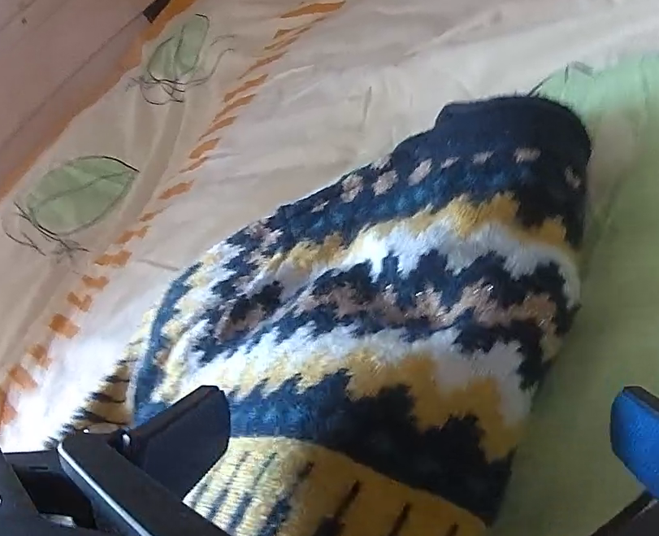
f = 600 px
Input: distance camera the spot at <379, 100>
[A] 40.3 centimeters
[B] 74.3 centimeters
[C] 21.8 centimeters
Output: [A] 40.3 centimeters
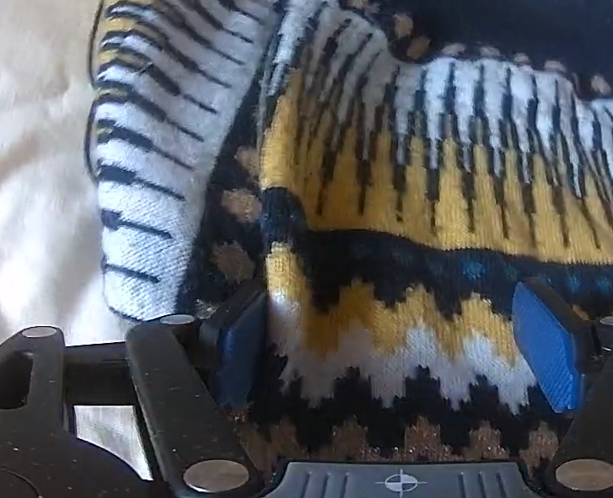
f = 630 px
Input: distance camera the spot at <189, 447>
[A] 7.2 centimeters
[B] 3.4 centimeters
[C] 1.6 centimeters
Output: [A] 7.2 centimeters
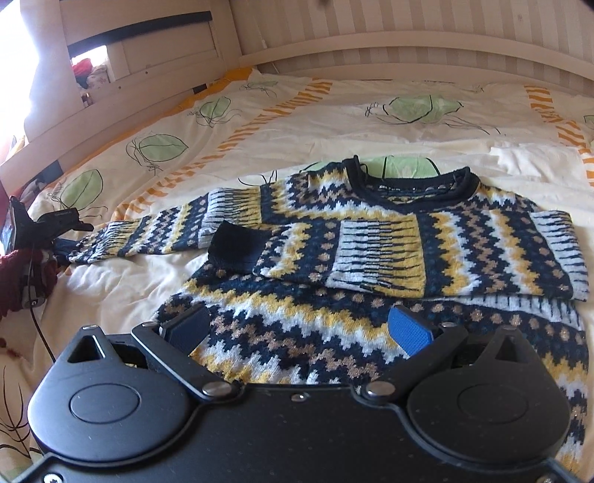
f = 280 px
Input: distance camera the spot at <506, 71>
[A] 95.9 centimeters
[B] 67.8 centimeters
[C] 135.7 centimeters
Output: [B] 67.8 centimeters
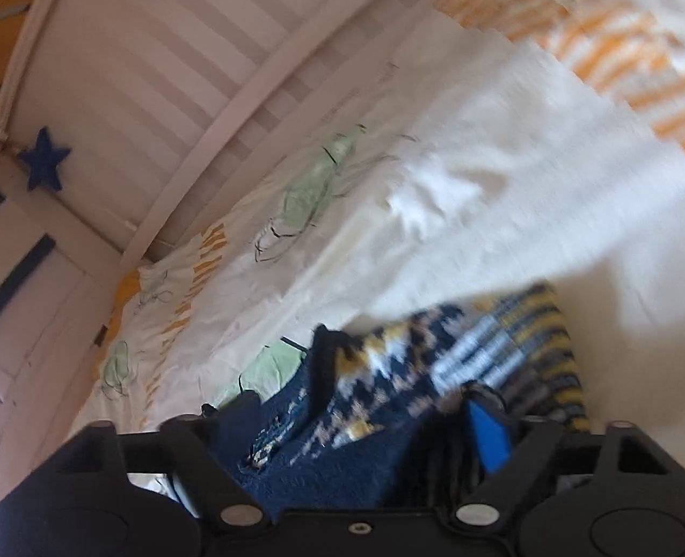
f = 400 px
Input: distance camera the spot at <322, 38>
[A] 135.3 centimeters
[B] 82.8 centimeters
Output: [B] 82.8 centimeters
